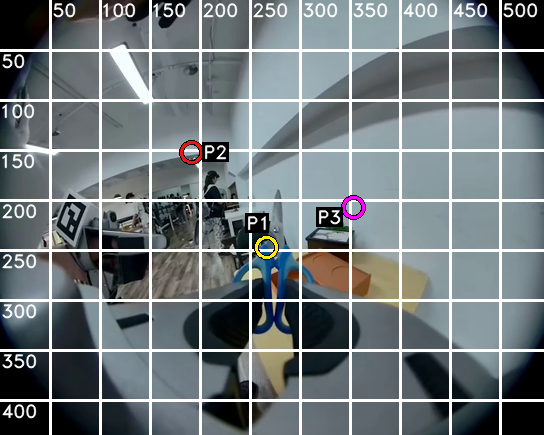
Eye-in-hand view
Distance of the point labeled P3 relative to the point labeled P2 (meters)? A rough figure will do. 3.5
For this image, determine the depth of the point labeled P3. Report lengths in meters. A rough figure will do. 0.6
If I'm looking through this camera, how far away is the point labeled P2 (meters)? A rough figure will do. 2.6
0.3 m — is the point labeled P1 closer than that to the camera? yes
